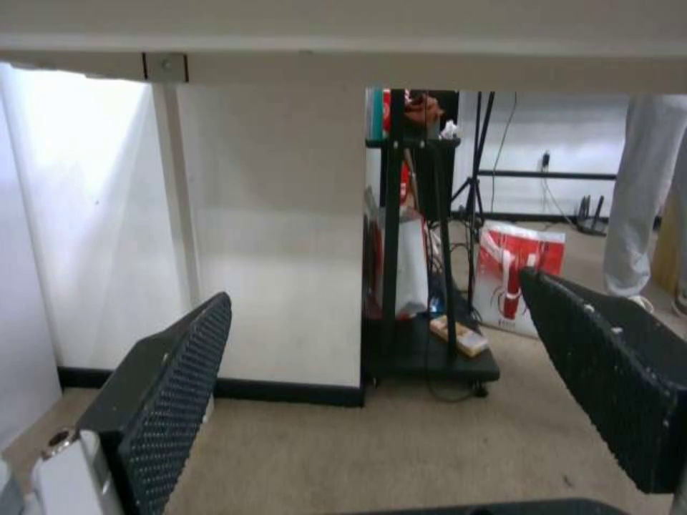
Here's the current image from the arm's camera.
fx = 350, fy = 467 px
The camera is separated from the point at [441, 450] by 0.88 meters.
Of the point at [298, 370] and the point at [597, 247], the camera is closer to the point at [298, 370].
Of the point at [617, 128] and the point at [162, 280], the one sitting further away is the point at [617, 128].
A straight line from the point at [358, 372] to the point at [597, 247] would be 2.18 meters long.
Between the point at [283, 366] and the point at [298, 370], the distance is 0.04 meters.
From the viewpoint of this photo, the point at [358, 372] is 0.97 meters away.
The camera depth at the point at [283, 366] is 0.98 meters.
